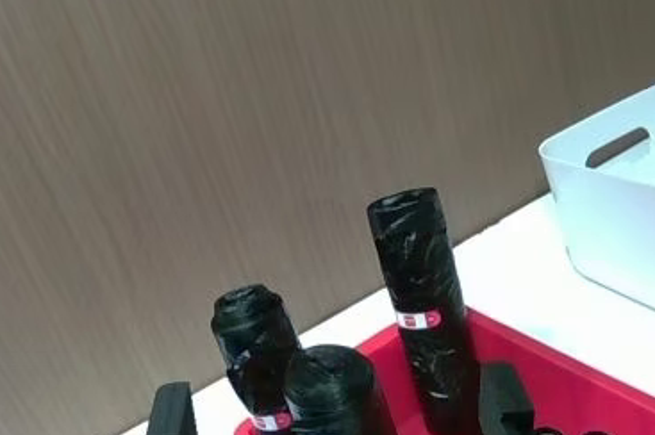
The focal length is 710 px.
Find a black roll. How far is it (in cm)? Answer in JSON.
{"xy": [406, 220], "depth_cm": 42.4}
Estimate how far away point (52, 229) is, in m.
0.527
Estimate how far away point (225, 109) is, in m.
0.571
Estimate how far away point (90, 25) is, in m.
0.513
